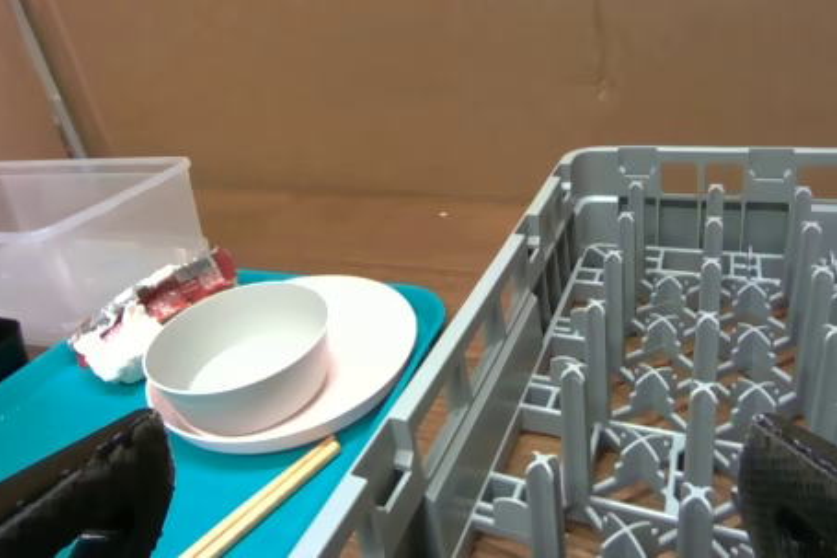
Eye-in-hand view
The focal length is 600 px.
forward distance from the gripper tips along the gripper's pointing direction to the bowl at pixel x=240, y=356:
28.2 centimetres.
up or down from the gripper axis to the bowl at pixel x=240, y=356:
Down.
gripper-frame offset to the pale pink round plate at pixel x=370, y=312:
6.5 centimetres left, 17.9 centimetres down and 31.5 centimetres forward.
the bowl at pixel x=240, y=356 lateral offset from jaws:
15.7 centimetres left.
